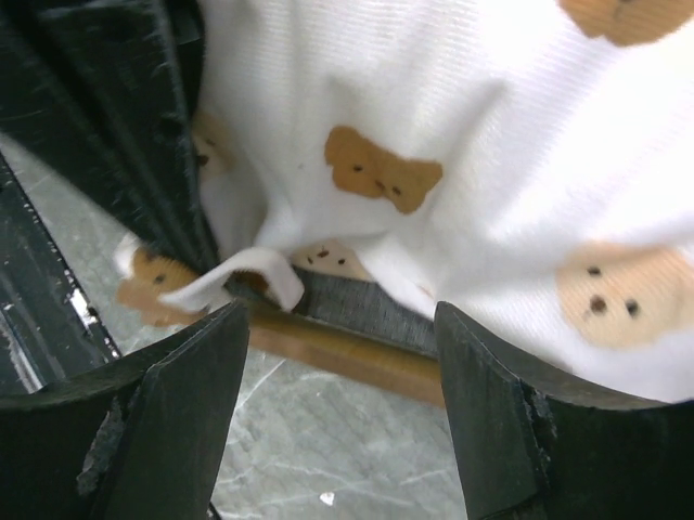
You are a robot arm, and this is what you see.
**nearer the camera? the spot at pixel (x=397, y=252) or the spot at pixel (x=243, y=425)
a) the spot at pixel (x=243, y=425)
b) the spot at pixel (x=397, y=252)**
b

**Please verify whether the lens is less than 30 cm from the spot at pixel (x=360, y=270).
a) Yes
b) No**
a

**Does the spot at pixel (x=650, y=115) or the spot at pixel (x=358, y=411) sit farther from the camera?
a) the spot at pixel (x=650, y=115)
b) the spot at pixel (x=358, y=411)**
b

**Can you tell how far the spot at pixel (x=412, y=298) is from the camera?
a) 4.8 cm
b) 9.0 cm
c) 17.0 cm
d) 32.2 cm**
c

